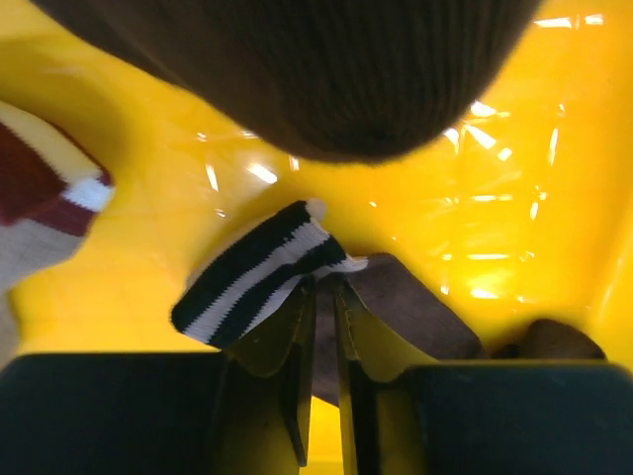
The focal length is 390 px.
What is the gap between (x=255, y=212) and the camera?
13.8 centimetres

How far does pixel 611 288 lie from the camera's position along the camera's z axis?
0.477 feet

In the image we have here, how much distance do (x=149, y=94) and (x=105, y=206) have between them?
4.7cm

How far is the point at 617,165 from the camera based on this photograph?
122 mm

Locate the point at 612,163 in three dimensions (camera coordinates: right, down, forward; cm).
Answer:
(9.3, -2.4, 12.2)

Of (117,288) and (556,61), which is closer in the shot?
(556,61)

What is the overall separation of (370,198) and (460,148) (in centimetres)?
3.3

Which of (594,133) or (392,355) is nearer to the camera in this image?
(392,355)

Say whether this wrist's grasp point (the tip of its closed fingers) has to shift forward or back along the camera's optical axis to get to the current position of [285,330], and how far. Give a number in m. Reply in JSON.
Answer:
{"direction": "back", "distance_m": 0.056}

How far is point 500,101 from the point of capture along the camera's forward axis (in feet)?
0.38

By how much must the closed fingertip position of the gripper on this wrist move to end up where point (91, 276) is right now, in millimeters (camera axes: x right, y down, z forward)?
(-96, -3, 9)

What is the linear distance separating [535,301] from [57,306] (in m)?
0.20

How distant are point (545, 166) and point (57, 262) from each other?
0.17m

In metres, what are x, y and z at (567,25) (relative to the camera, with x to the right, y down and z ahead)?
(0.066, -0.057, 0.103)

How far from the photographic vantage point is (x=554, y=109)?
0.11m

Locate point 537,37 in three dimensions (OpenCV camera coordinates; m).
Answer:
(0.059, -0.055, 0.105)

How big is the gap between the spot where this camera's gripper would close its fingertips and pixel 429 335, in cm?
4.8

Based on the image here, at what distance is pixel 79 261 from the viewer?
15.5cm

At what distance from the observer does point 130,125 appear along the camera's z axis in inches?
4.88

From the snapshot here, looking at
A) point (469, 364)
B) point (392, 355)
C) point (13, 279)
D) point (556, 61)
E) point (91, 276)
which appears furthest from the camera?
point (91, 276)

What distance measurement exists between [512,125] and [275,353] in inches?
3.84

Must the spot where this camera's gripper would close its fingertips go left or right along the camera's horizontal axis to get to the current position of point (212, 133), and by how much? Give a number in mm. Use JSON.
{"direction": "left", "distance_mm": 36}

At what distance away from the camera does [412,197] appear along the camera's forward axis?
13.2 cm

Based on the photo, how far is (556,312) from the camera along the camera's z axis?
0.15 meters

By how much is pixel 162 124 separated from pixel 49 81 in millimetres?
35

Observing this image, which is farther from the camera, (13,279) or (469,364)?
(13,279)

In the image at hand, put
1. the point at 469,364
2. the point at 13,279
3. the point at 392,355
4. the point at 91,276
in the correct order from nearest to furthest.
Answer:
the point at 469,364, the point at 392,355, the point at 13,279, the point at 91,276
